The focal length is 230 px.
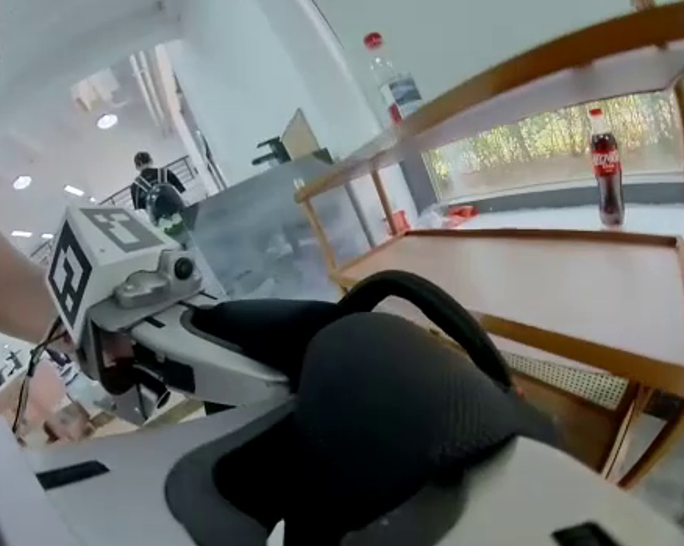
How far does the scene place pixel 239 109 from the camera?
49.91 inches

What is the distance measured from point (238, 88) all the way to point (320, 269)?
1.259m

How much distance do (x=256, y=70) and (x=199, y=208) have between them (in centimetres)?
82.5

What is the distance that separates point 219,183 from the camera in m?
4.919

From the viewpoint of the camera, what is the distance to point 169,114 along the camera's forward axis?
4.621 metres

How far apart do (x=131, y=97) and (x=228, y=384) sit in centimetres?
767.7

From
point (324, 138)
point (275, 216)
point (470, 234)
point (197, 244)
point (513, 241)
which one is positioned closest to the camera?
point (513, 241)

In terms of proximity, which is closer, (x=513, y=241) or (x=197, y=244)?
(x=513, y=241)

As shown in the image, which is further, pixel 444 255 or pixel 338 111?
pixel 338 111

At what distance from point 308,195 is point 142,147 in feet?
25.528

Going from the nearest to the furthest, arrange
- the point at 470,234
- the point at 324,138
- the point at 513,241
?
the point at 513,241
the point at 470,234
the point at 324,138

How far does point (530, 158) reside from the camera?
0.642m

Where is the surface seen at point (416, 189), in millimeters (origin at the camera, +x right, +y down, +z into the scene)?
(315, -351, 951)

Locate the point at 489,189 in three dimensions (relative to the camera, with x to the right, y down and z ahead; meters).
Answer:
(0.589, -0.330, 0.837)

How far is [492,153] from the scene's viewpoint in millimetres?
752

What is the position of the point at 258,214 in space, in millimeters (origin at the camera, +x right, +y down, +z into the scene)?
(-249, -177, 669)

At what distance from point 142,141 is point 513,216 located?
822.6cm

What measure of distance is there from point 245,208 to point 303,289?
313mm

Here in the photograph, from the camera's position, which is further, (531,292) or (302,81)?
(302,81)

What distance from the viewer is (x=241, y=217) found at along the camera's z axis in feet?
2.115

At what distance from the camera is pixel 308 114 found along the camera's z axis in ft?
2.604

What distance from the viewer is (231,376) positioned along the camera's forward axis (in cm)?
10.7

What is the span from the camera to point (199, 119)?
2.301 metres
